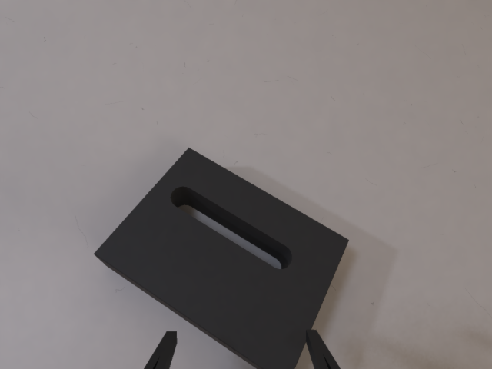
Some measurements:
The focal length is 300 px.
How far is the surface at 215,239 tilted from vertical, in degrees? 90
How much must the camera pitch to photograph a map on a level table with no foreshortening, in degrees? 30
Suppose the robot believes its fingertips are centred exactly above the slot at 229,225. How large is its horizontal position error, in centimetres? 5
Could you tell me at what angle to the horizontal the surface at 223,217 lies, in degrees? 90
